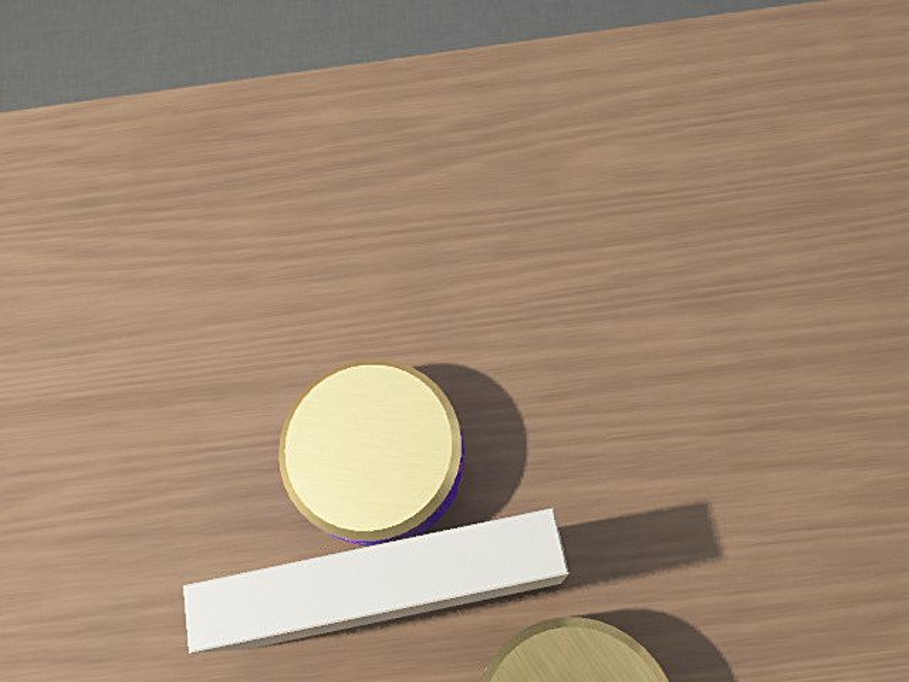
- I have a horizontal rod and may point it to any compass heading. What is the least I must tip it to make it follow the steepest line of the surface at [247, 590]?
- 0 deg.
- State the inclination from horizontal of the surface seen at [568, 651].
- 0 deg.
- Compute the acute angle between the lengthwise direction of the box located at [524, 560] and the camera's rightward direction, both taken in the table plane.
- 11 deg.
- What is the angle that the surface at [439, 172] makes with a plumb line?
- 90 deg.
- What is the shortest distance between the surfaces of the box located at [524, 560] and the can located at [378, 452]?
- 0.007 m.
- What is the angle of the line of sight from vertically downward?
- 20 deg.
